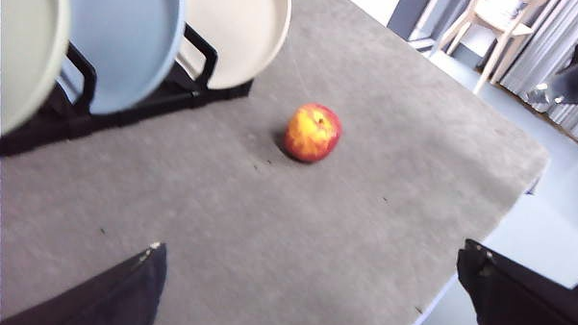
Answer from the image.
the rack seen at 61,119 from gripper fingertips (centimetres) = 42
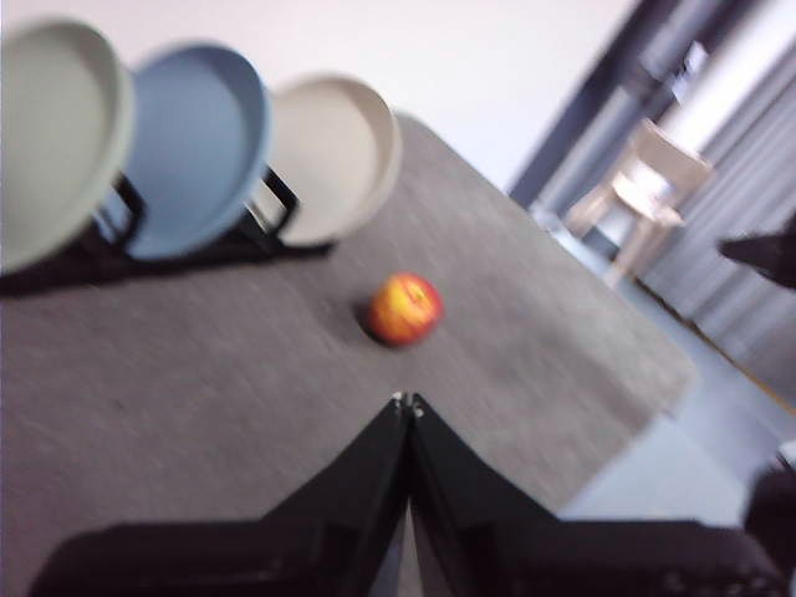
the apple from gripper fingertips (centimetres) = 42
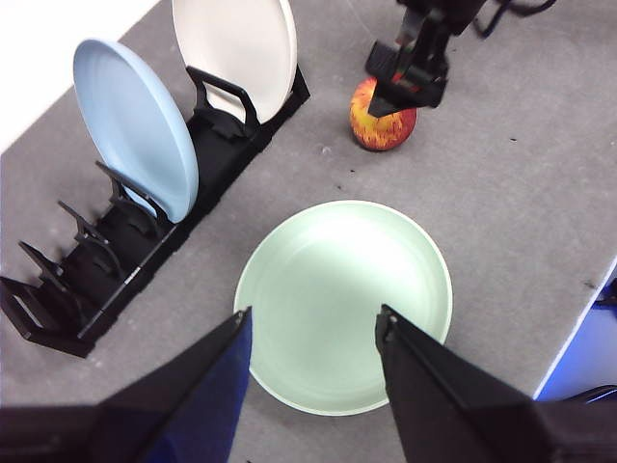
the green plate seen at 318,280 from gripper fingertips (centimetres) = 30
